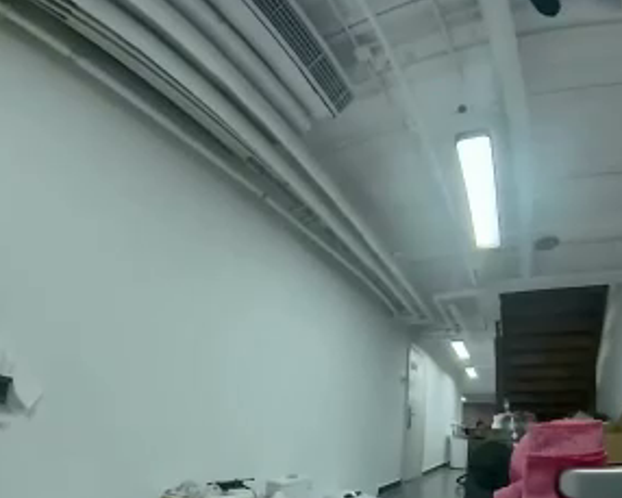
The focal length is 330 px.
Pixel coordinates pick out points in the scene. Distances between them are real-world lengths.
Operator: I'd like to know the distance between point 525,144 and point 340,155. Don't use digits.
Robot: one hundred eighteen centimetres
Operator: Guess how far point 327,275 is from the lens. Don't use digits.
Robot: two hundred eighty-one centimetres
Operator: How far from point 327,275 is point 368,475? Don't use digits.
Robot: two hundred eight centimetres
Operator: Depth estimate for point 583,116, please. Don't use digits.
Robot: one hundred sixty-seven centimetres
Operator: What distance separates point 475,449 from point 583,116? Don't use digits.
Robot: two hundred ninety-six centimetres
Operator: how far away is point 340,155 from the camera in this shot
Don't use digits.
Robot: two hundred thirty-eight centimetres
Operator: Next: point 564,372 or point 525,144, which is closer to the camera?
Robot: point 525,144
